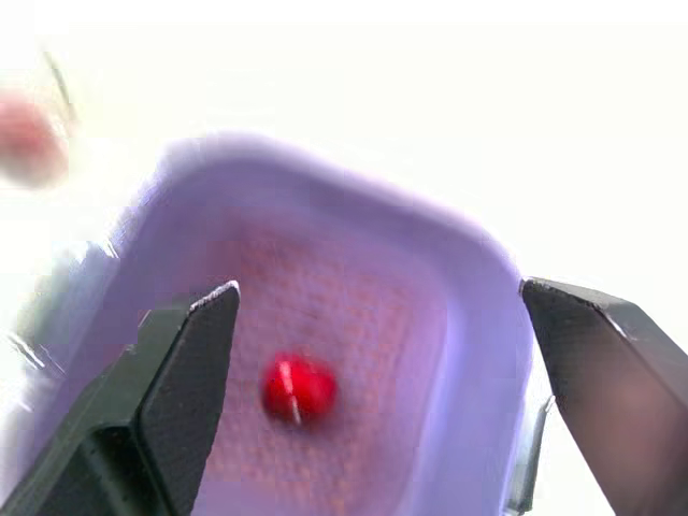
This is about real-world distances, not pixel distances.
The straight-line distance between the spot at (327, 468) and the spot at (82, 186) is 164 millimeters.
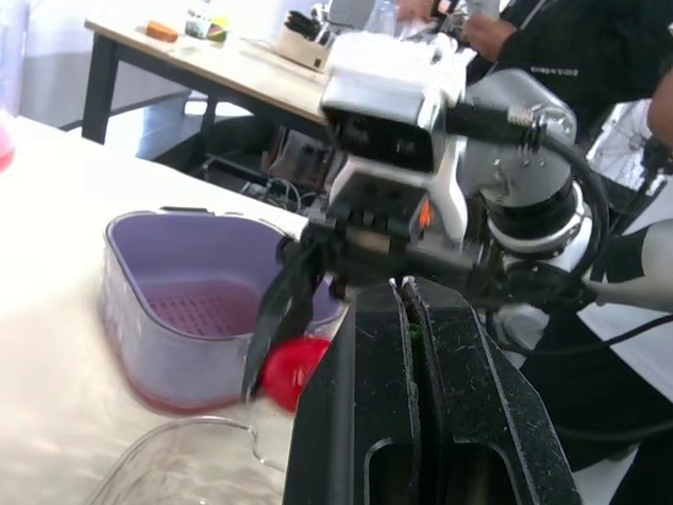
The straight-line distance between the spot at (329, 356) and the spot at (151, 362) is 243 millimeters.
